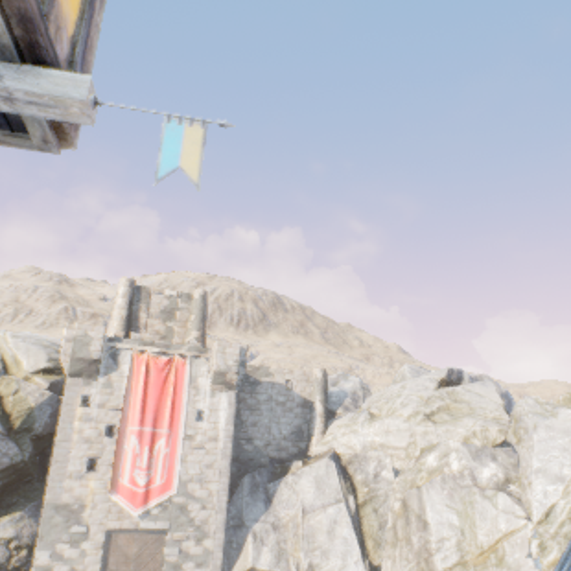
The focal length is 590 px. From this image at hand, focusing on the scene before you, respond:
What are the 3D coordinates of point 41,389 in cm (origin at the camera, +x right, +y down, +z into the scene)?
(-1313, 604, 3612)

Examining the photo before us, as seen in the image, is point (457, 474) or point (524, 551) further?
point (457, 474)

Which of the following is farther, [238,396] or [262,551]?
[238,396]

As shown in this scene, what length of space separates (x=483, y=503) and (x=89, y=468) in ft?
70.9

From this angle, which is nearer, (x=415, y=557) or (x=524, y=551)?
(x=524, y=551)

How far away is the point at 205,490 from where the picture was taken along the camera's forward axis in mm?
34170

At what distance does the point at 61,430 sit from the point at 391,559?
1911 centimetres

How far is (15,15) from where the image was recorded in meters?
3.87

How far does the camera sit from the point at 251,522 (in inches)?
1386

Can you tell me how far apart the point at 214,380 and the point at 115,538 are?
9.73 m

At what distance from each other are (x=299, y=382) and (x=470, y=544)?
1644 centimetres

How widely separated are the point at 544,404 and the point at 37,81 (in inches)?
1399

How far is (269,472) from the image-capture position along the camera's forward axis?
38118mm

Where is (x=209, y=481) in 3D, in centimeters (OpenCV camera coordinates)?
(-404, 1130, 3442)

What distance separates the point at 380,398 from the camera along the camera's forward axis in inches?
1632

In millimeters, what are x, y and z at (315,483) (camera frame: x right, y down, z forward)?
(2086, 12416, 36232)

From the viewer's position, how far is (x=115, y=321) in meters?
41.2

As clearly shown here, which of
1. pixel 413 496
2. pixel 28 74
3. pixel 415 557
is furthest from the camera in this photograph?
pixel 413 496

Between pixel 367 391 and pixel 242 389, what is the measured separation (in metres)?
9.43

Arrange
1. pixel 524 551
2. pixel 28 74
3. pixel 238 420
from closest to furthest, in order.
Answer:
pixel 28 74 < pixel 524 551 < pixel 238 420

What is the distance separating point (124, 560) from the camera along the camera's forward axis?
32.2m

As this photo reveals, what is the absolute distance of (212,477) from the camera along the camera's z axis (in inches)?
1359

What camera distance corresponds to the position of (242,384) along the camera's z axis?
40005 millimetres
